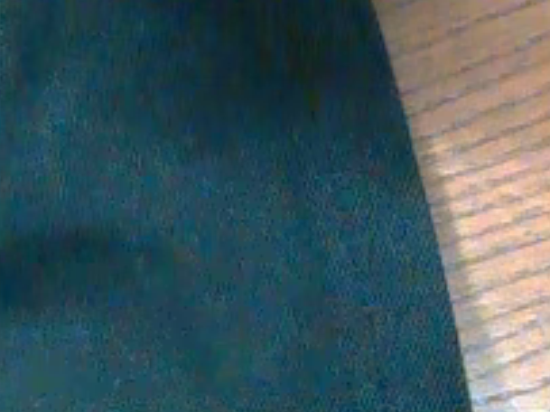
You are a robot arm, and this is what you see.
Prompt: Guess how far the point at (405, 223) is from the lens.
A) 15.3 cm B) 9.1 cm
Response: A

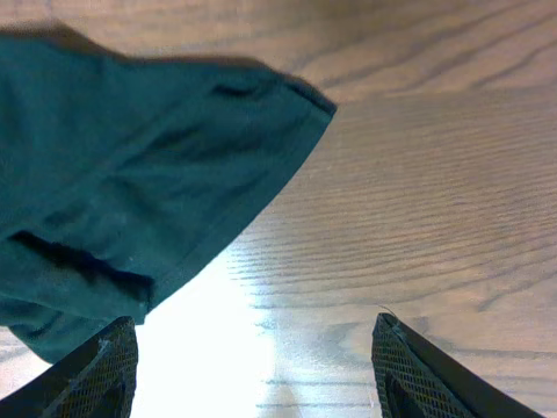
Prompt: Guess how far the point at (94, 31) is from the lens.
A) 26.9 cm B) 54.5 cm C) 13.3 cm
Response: A

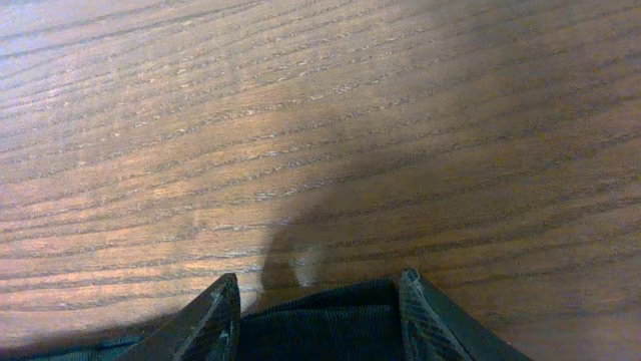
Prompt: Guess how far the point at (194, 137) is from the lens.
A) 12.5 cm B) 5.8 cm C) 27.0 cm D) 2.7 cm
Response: A

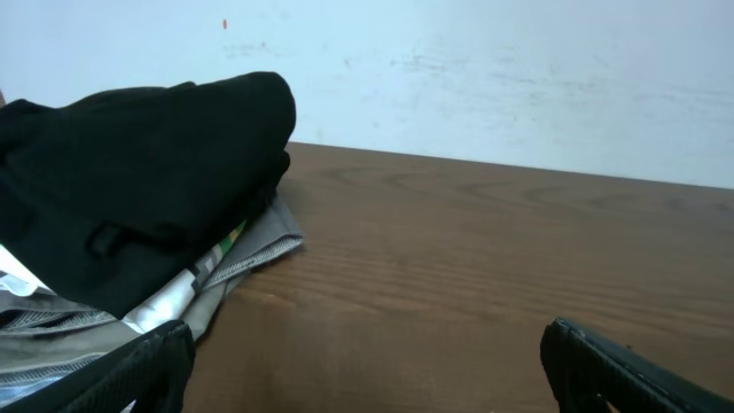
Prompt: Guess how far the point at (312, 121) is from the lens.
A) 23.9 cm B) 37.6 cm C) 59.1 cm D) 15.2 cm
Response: C

